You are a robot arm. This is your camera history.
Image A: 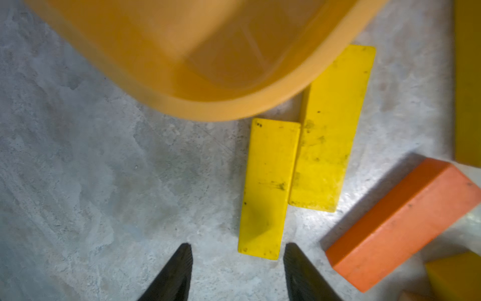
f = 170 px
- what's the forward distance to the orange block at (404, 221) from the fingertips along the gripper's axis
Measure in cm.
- ~1.0 cm
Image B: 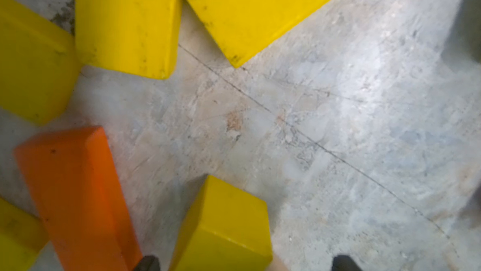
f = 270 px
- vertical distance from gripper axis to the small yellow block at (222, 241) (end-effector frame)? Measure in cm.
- 0.9 cm up
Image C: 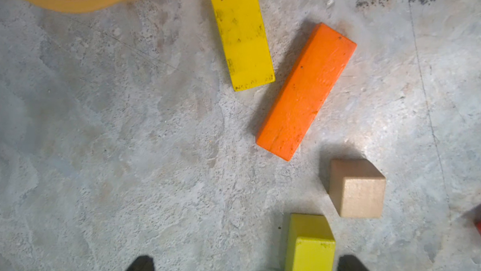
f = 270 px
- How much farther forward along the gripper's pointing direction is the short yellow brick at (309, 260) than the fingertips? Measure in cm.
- ~6.8 cm
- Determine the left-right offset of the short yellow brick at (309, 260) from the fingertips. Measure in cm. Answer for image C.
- 4.6 cm right
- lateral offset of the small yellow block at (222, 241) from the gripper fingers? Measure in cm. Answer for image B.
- 0.8 cm left
